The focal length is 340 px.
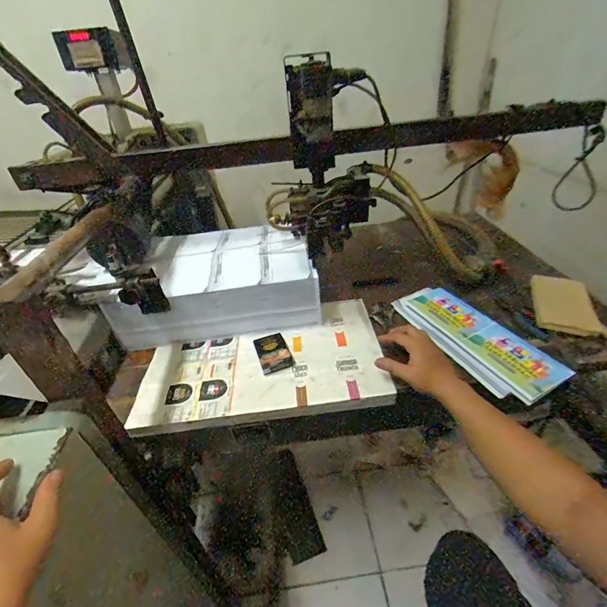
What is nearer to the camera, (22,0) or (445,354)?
(445,354)

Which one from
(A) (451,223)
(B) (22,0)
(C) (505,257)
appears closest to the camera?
(C) (505,257)

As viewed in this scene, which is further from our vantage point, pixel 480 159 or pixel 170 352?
pixel 480 159

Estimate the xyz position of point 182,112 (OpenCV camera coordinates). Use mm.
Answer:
(-542, -860, 1505)

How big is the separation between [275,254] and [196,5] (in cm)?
105.0

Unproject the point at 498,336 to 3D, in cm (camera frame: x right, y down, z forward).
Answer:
(37.4, 6.3, 64.4)

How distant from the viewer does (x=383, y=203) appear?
797 mm

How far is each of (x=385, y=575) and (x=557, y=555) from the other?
42.7 centimetres

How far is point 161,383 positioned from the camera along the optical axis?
656mm

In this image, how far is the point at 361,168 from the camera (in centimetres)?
75.0

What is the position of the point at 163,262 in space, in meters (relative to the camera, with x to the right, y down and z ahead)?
(-0.323, -0.095, 0.774)

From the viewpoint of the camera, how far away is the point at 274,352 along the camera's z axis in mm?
671

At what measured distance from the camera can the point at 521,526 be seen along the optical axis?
0.86 metres

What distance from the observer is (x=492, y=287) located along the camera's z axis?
0.75 metres

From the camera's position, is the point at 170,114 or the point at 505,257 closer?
the point at 505,257

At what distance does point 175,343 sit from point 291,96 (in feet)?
1.86

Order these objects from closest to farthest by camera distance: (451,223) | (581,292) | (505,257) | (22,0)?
(581,292)
(505,257)
(451,223)
(22,0)

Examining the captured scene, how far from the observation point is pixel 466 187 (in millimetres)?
1093

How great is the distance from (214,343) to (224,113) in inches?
46.27

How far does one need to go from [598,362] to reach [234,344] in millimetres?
689

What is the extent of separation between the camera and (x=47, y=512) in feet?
1.04

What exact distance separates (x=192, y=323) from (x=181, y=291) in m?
0.08

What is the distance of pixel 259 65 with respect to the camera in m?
1.25
